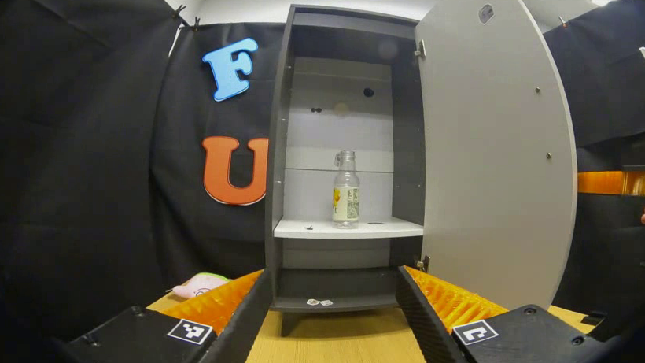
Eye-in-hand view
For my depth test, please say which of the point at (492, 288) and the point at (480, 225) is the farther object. point at (480, 225)
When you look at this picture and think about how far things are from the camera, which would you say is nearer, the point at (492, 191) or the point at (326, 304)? point at (492, 191)
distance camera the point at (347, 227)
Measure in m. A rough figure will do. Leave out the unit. 0.53
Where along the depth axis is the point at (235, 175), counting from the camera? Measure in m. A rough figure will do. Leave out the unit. 0.91
